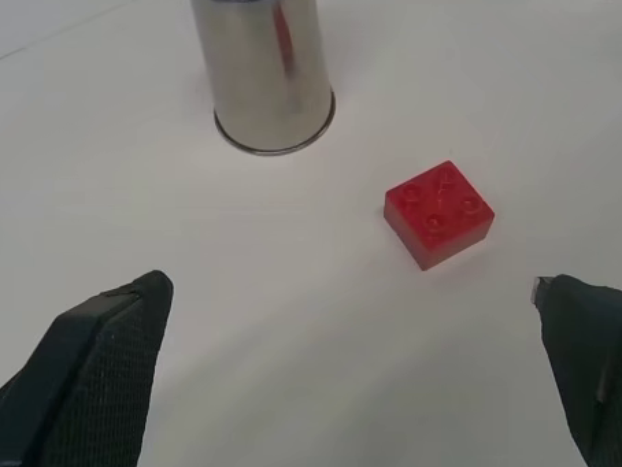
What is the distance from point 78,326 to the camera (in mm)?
71

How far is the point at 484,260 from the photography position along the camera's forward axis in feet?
0.699

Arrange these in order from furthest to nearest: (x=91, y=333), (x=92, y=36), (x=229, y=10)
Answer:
(x=92, y=36), (x=229, y=10), (x=91, y=333)

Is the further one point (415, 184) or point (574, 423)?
point (415, 184)

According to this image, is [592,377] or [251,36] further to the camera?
[251,36]

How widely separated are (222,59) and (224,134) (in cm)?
4.5

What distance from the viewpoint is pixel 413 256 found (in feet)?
0.711

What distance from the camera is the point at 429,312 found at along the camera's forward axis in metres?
0.204

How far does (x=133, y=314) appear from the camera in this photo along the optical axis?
8.2 cm

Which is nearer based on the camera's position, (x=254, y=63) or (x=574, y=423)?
(x=574, y=423)

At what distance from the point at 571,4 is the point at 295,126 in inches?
6.19

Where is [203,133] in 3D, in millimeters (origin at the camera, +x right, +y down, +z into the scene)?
(-51, -47, 257)

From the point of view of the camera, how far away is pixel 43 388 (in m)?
0.061

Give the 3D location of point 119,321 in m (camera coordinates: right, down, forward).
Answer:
(-0.027, 0.012, 0.076)

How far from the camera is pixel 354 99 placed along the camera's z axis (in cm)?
25.6

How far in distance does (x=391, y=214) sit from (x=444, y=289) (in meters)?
0.037

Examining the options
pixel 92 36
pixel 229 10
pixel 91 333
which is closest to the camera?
pixel 91 333

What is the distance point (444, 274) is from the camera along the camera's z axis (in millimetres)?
212

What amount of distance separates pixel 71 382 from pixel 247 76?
177 mm

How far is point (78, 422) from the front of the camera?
0.063 metres

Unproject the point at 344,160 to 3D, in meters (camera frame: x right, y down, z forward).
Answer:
(0.015, -0.032, 0.242)

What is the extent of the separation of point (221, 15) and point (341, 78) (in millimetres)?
80

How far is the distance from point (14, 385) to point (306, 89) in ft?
0.621
